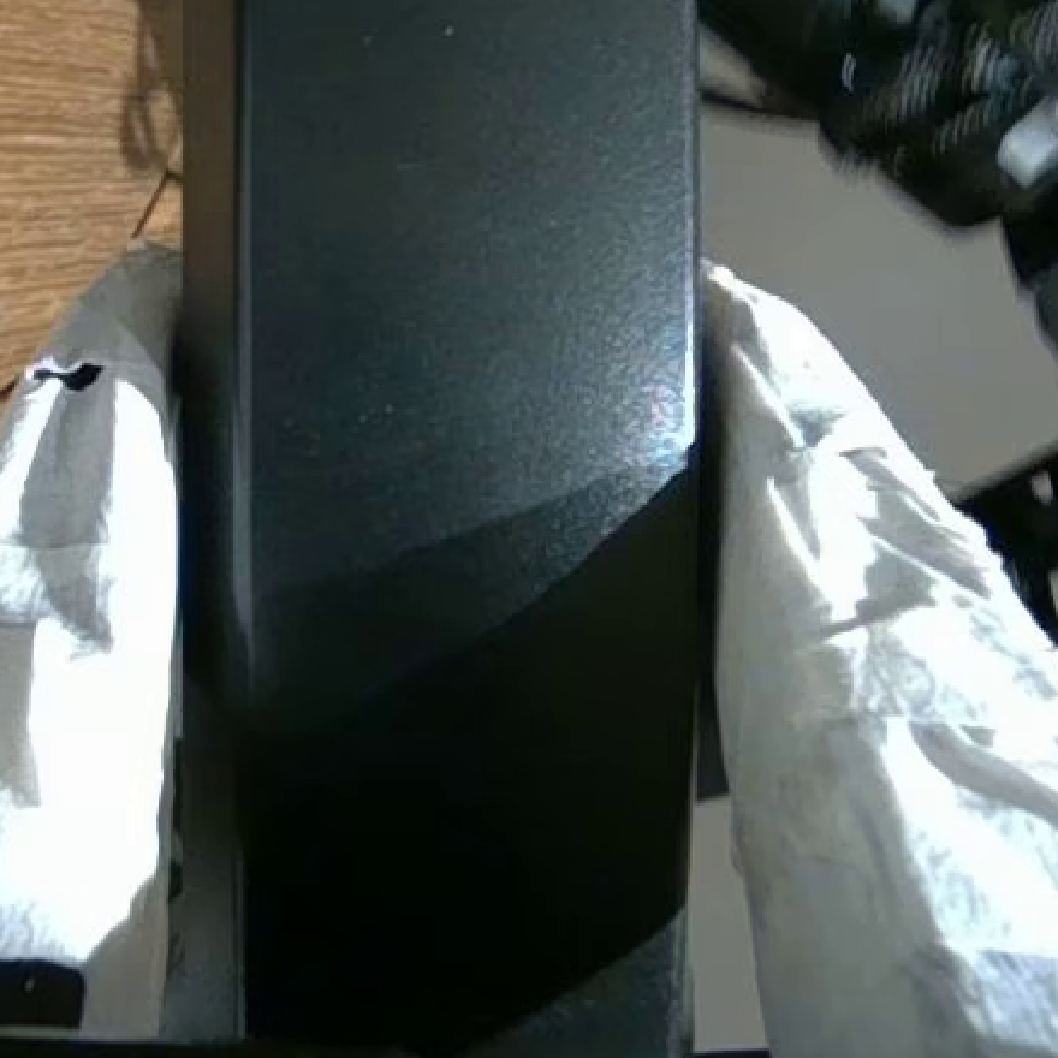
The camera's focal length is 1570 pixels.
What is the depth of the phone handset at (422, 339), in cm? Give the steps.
Physical size ≈ 3.0 cm
Edges: (185, 342), (692, 337)
Apparent size = sqrt((692 - 185)^2 + (342 - 337)^2) = 507 px
Distance from the camera = focal length * physical size / apparent size = 1570 * 3.0 / 507 = 9.3 cm
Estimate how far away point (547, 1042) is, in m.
0.093
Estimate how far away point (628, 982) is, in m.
0.094
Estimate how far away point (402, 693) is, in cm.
9.1
